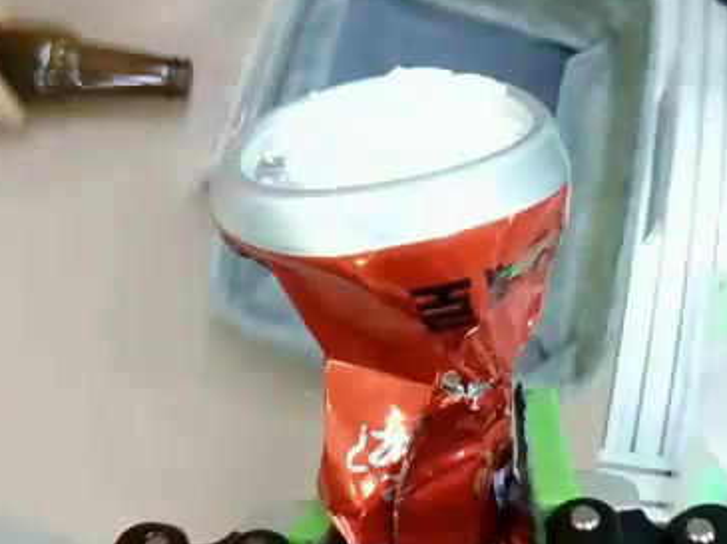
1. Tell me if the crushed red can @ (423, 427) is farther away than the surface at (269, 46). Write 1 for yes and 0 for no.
0
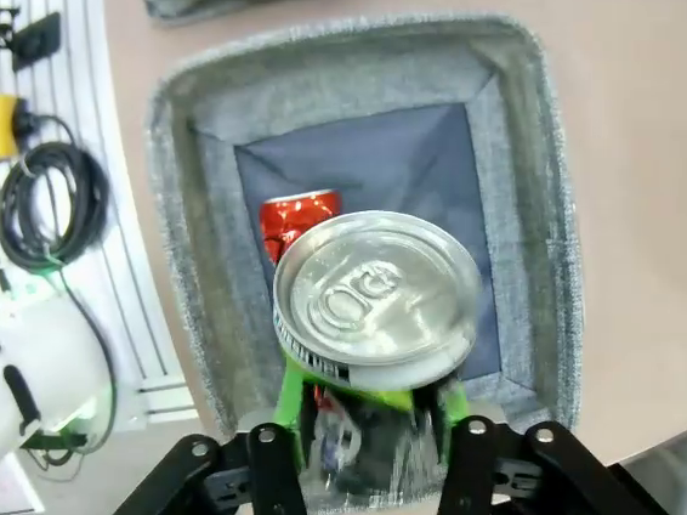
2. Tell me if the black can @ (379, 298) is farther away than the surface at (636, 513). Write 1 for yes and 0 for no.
1
